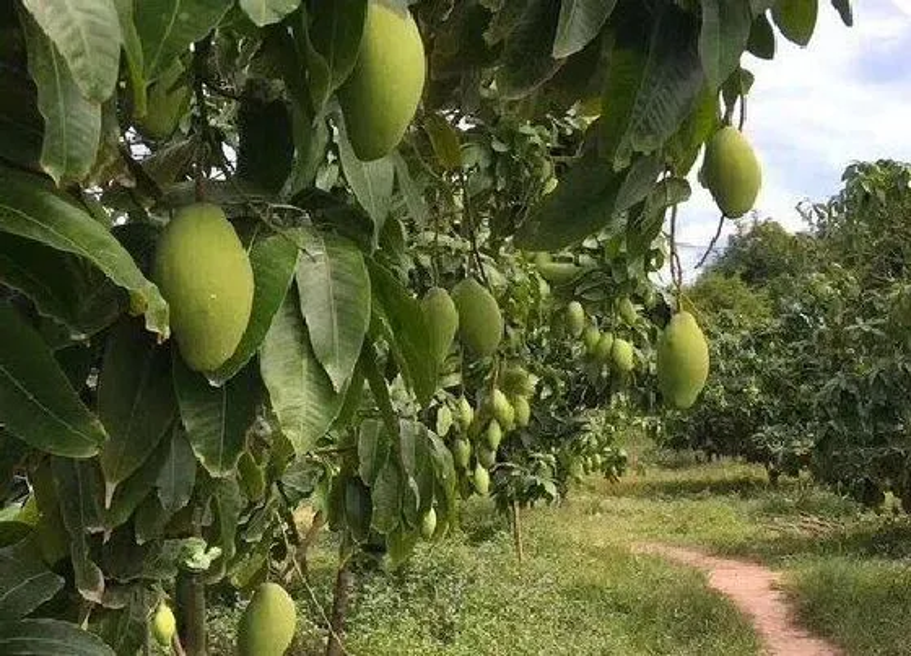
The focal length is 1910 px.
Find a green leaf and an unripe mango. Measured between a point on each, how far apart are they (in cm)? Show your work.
Green leaf: pixel (132, 401), depth ≈ 180.0 cm
Unripe mango: pixel (204, 284), depth ≈ 169.7 cm
Offset across the image ≈ 13.5 cm
Depth offset = 180.0 - 169.7 = 10.3 cm
Distance = √(offset across the image² + depth offset²) = √(13.5² + 10.3²) = 17.0 cm
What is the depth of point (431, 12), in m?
2.267
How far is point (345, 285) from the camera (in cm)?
179.1
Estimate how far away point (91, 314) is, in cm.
177.0
